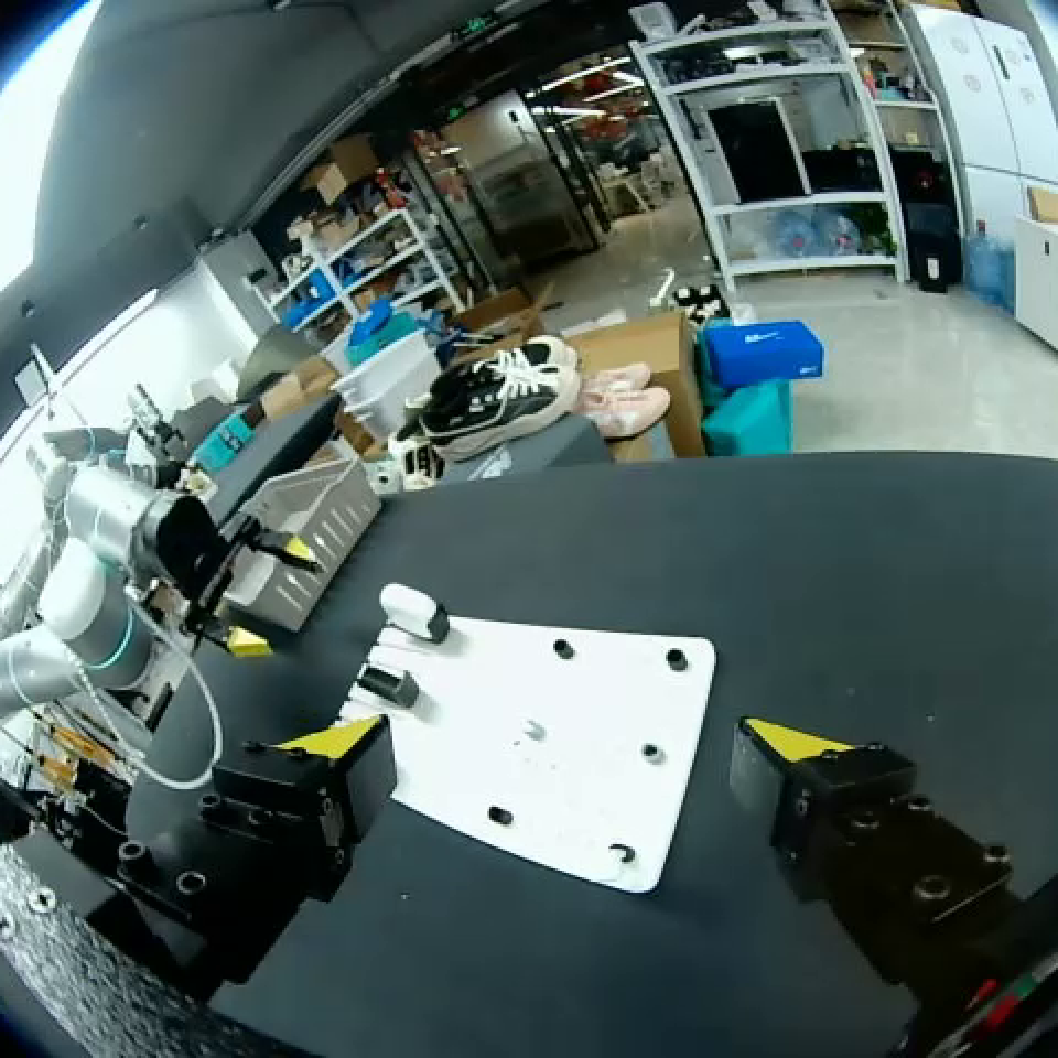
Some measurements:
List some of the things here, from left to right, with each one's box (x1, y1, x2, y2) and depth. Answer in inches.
- gray plastic basket: [225, 456, 379, 630]; 20.8 in
- cardboard box: [260, 355, 339, 421]; 81.9 in
- white plastic bin: [333, 331, 441, 439]; 65.2 in
- white plastic board: [342, 617, 716, 893]; 10.5 in
- black sneaker: [421, 359, 582, 461]; 30.5 in
- black sneaker: [425, 335, 577, 406]; 32.7 in
- cardboard box: [569, 311, 705, 458]; 44.0 in
- pink shoe: [577, 388, 670, 441]; 34.9 in
- pink shoe: [584, 361, 652, 392]; 38.3 in
- teal box: [703, 381, 794, 456]; 44.4 in
- blue box: [708, 322, 824, 388]; 43.2 in

